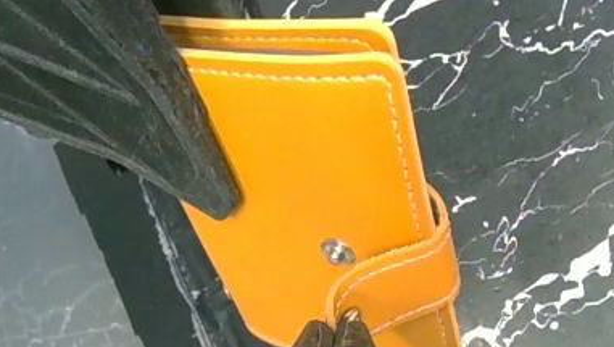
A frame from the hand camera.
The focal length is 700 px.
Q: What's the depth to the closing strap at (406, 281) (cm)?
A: 15.3 centimeters.
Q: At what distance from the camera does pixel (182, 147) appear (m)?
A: 0.157 meters.
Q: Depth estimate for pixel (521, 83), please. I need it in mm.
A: 421 millimeters.
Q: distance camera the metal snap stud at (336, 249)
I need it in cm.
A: 16.4 centimeters.
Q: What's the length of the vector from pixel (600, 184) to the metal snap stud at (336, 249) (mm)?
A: 278 millimeters.
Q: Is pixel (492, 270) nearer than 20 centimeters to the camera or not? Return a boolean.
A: False
